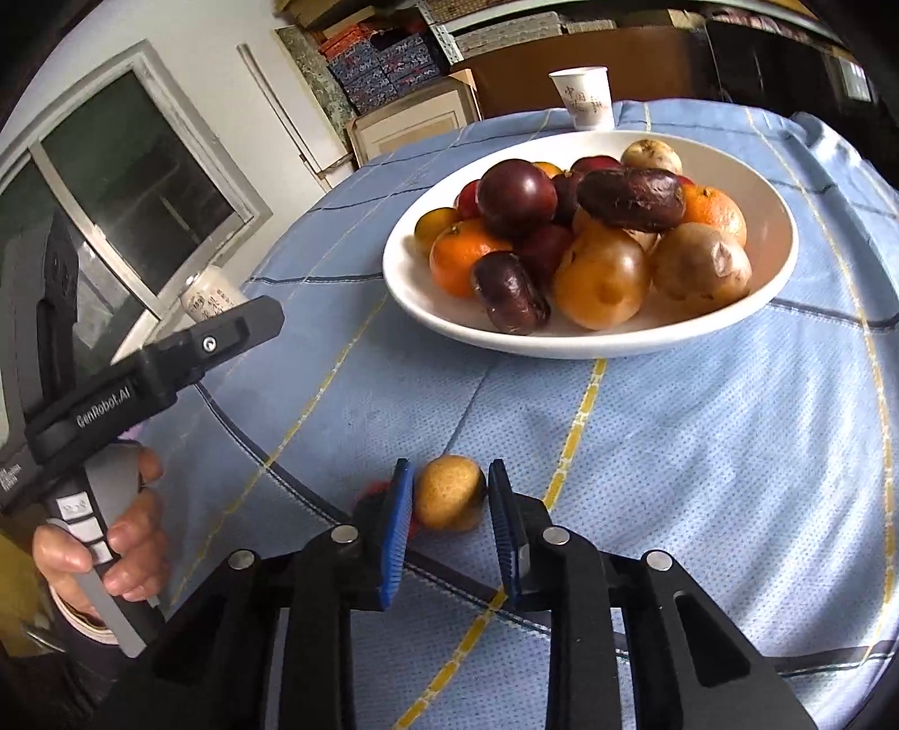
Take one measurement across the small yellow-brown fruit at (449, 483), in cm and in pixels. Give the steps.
Physical size ≈ 2.8 cm
Endpoints: (448, 531), (450, 454)
Apparent size = √((450 - 448)² + (531 - 454)²) = 77 px
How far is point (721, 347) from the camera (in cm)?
11.9
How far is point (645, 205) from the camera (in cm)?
9.2
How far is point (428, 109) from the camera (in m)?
1.019
